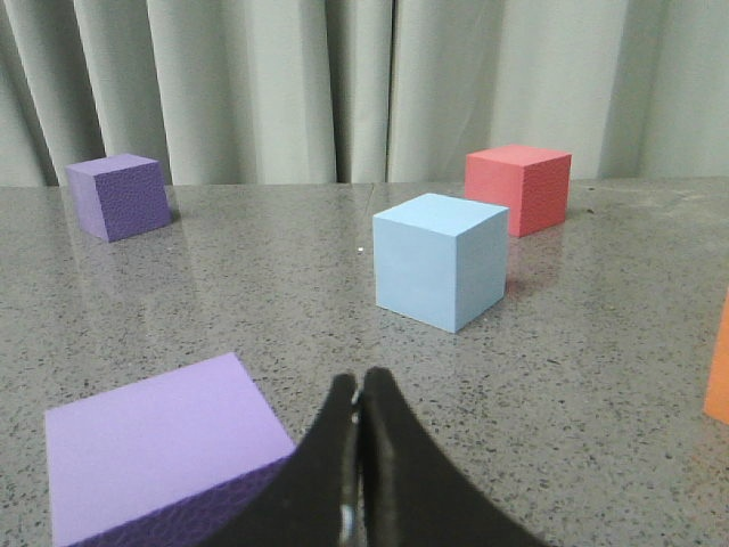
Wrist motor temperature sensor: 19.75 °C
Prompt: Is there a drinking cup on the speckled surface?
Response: No, there isn't

Prompt: please estimate depth for the lilac foam cube at (154,446)
Response: ~159 mm

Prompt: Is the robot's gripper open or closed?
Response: The gripper appears closed, with its dark fingers together.

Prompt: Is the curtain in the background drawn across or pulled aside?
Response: Drawn across

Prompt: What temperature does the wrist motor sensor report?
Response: 19.75 °C

Prompt: Distance from the spot at pixel (338,498) to the speckled grey stone table at (592,365)?
Response: ~248 mm

Prompt: How far back from the lens is the speckled grey stone table at (592,365)?
Response: ~287 mm

Prompt: Given the spot at pixel (338,498) and the spot at pixel (410,196), return the one closer to the camera.
Response: the spot at pixel (338,498)

